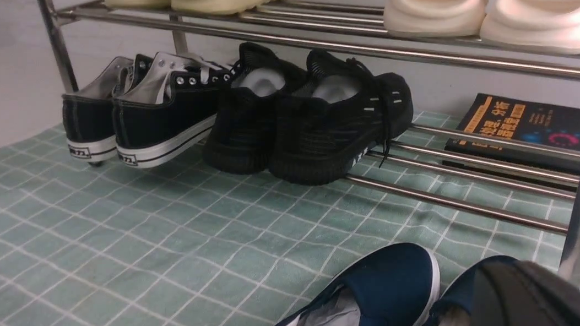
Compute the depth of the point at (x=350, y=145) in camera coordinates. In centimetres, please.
55.1 centimetres

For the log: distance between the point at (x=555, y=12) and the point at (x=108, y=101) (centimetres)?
47.4 centimetres

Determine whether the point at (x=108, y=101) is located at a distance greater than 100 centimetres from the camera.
no

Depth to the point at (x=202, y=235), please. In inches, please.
23.3 inches

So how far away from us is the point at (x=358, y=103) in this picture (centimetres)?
56.7 centimetres

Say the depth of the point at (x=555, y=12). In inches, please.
15.8 inches

